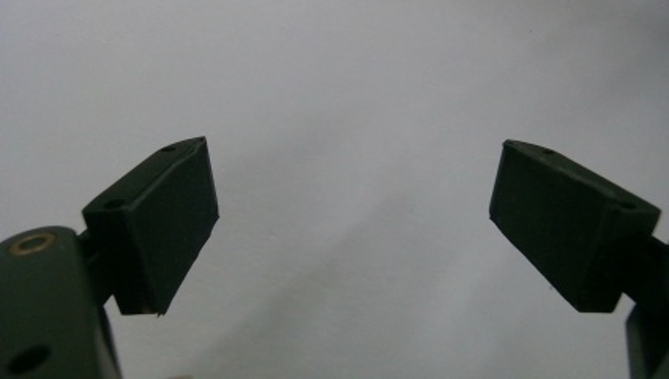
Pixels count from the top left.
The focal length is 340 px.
(1) Find the distance between the point at 93,248 and the camera. Measure in cm. Tell me briefly.
Solution: About 6.8 centimetres.
(2) Out of the point at 125,278 and the point at 179,345, which is closer in? Tell me briefly.
Solution: Going with the point at 125,278.
(3) Of the point at 270,255 and the point at 573,147, which has the smaller depth? Tell me briefly.
Solution: Looks like the point at 270,255.
(4) how about the point at 316,68, is it farther than 51 centimetres from the camera
Write 1 for yes and 0 for no.
Solution: 0
(5) At what distance from the camera does the point at 231,48 appear? Measure in cm. Tell me briefly.
Solution: About 23.1 centimetres from the camera.
(6) The point at 125,278 and the point at 270,255: distance? Measure in cm. Tell me briefly.
Solution: Close to 9.0 centimetres.
(7) dist the point at 573,147 to the point at 93,248? Measure in cm. Tell me briefly.
Solution: Just about 22.4 centimetres.
